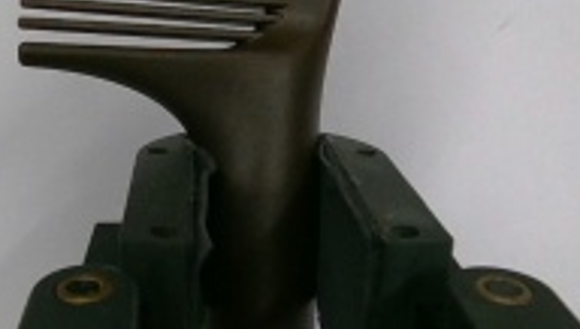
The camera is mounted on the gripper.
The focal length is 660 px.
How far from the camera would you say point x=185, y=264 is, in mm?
About 73 millimeters.
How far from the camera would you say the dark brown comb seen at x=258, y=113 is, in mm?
About 93 millimeters.
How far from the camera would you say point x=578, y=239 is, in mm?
About 158 millimeters.
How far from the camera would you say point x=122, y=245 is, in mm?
About 72 millimeters.
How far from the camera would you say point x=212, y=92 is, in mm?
About 92 millimeters.
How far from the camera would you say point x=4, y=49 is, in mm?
About 158 millimeters.
